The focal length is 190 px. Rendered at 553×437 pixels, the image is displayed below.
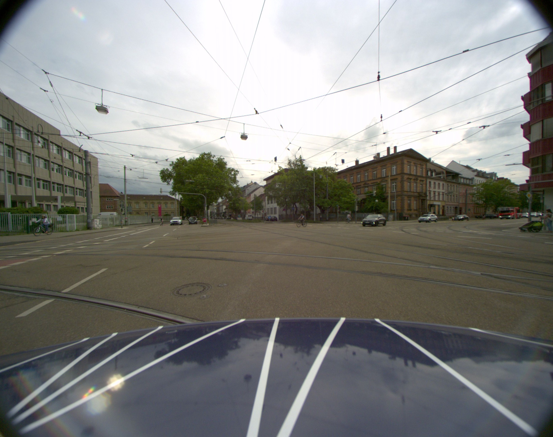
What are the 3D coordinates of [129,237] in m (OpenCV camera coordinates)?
(-11.90, 1.33, 15.61)

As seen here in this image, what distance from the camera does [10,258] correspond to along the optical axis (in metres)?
8.04

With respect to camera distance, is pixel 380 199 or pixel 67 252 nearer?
pixel 67 252

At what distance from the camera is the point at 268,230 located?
20.5 m

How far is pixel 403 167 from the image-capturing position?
4483cm

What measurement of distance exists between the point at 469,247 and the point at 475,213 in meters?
85.9

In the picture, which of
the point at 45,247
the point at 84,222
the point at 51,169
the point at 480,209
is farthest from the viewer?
the point at 480,209

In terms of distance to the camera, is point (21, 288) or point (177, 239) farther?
point (177, 239)

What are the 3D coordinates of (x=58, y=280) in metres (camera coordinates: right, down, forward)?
(-5.85, 1.59, 5.19)

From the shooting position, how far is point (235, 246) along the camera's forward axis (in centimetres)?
1027

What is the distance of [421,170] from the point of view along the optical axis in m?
48.5

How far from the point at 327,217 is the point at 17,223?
44.6m

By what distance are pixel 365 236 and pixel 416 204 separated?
4565 cm

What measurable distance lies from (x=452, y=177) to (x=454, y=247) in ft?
227

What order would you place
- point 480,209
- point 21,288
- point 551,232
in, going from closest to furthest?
point 21,288
point 551,232
point 480,209

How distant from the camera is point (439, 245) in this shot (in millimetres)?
9308

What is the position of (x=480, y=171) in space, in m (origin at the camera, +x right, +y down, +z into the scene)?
(73.98, -17.92, 70.88)

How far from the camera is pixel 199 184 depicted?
40788 millimetres

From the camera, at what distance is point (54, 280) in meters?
5.18

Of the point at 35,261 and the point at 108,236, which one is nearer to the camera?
the point at 35,261

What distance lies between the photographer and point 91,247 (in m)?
10.8

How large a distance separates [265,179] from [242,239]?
62541 millimetres

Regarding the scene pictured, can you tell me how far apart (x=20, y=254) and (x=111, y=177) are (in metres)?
20.3
